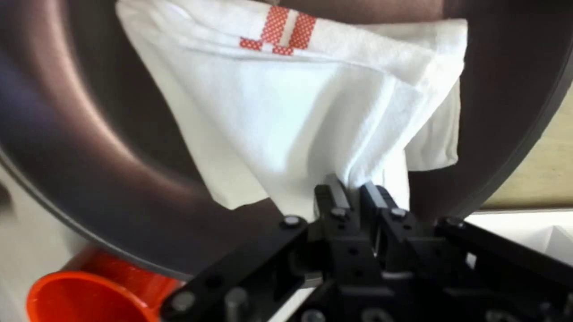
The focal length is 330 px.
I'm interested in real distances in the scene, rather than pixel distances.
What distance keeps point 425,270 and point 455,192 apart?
0.102 meters

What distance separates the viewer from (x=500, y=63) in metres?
0.167

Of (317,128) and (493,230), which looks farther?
(493,230)

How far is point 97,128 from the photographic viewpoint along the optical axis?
22.8 centimetres

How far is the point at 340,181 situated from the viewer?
0.159 m

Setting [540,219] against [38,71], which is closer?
[38,71]

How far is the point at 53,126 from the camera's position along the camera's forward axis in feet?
0.697

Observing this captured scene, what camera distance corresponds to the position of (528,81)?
155mm

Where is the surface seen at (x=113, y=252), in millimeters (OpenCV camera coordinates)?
(-114, 60, 217)

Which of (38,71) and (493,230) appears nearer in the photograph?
(38,71)

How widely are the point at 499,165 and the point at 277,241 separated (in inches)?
4.92

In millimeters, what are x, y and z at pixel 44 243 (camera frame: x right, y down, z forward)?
(-217, 74, 295)

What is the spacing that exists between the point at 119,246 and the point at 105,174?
2.01 inches

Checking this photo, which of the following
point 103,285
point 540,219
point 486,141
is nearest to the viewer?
point 486,141

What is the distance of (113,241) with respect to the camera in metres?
0.217

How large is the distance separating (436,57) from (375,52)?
0.027m

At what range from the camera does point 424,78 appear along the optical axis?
0.490ft

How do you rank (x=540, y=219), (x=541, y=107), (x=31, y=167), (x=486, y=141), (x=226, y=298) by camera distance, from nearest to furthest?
(x=226, y=298) < (x=541, y=107) < (x=486, y=141) < (x=31, y=167) < (x=540, y=219)

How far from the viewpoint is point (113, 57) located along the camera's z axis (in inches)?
8.40

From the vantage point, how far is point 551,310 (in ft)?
0.315

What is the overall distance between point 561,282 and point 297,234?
7.8 centimetres

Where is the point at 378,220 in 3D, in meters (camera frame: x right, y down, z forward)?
(0.038, 0.025, 0.137)

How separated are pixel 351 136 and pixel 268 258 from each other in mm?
77
